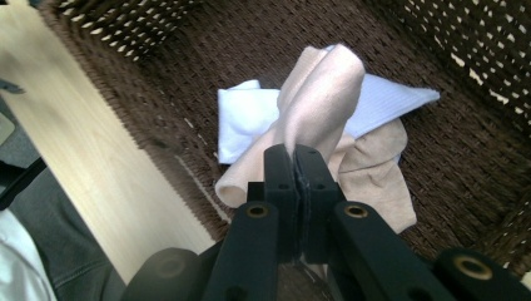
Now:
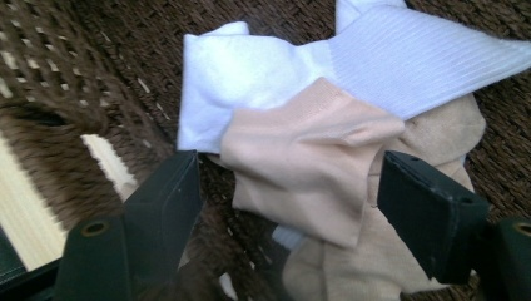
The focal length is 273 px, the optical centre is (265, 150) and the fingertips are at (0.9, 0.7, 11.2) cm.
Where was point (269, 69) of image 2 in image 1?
[274, 110]
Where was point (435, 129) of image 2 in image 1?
[376, 142]
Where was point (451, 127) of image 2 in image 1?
[385, 140]
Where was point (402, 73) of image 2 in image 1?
[355, 109]
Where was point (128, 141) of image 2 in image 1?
[192, 157]
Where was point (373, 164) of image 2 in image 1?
[342, 165]
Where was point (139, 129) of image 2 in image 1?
[197, 150]
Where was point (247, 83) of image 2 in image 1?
[261, 119]
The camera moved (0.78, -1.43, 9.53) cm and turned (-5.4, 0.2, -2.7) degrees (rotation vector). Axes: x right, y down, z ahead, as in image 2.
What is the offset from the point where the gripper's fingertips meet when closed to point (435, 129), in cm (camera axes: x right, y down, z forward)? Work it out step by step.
In image 1: (376, 142)
Lens distortion: small
With the camera's turn undone = (376, 142) rotated by (5.4, -0.2, 2.7) degrees = (376, 121)
Parallax in x = 376 - 435 = -59 px
Pixels from centre = 376 - 265 = 111 px
Depth = (focal length · move right - pixels from centre · move ahead) / parallax = (273 · 0.78 - 111 · 9.53) / (-59) = (212.94 - 1057.83) / (-59) = -844.89 / (-59) = 14.3 cm
Right of the camera = (x - centre x) · depth / focal length = (435 - 265) · 14.3 / 273 = 8.9 cm
Down from the camera = (y - centre y) · depth / focal length = (129 - 150) · 14.3 / 273 = -1.1 cm
From the fingertips = (right, down, depth) - fingertips = (8.9, -1.1, 14.3) - (0.9, 0.7, 11.2) = (8.0, -1.8, 3.1) cm
Is that point where the fingertips would close? no
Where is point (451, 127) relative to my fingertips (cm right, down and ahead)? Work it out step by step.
In image 1: (385, 140)
Lens distortion: small
With the camera's turn undone = (385, 140) rotated by (5.4, -0.2, 2.7) degrees = (386, 120)
Parallax in x = 386 - 451 = -65 px
Pixels from centre = 386 - 265 = 121 px
Depth = (focal length · move right - pixels from centre · move ahead) / parallax = (273 · 0.78 - 121 · 9.53) / (-65) = (212.94 - 1153.13) / (-65) = -940.19 / (-65) = 14.5 cm
Right of the camera = (x - centre x) · depth / focal length = (451 - 265) · 14.5 / 273 = 9.9 cm
Down from the camera = (y - centre y) · depth / focal length = (127 - 150) · 14.5 / 273 = -1.2 cm
From the fingertips = (right, down, depth) - fingertips = (9.9, -1.2, 14.5) - (0.9, 0.7, 11.2) = (9.0, -1.9, 3.3) cm
Is that point where the fingertips would close? no
